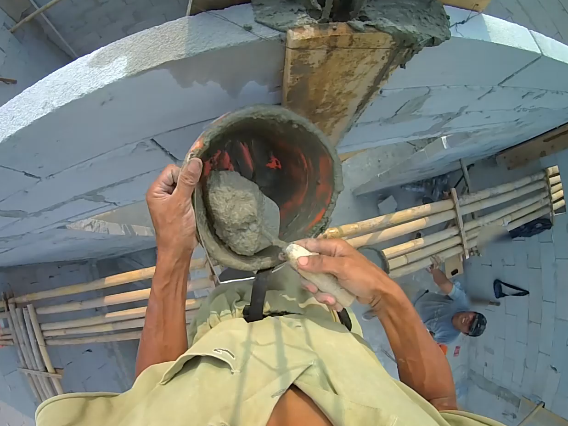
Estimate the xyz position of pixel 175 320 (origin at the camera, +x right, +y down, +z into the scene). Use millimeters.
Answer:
(-152, 153, 361)

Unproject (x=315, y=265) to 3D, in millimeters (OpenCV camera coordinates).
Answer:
(41, 67, 359)

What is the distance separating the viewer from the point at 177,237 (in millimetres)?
339

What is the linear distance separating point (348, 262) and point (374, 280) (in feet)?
0.14

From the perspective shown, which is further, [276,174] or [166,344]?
[276,174]

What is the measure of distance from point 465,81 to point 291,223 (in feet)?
1.75

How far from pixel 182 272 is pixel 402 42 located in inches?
16.85

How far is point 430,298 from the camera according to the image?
79.02 inches

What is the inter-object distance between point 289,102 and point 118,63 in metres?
0.27

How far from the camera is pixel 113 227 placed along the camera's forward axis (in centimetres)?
146.5

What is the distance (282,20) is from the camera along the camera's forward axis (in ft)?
0.94

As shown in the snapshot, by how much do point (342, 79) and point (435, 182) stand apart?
320.5 cm

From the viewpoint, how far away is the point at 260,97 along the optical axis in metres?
0.44

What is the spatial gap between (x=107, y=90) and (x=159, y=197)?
0.16 metres

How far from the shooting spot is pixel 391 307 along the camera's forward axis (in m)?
0.36

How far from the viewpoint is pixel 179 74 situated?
0.31 metres

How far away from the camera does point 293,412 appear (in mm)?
201

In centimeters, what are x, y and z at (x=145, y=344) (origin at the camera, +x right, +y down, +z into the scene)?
(-19.8, 18.9, 34.1)

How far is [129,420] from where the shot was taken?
177mm
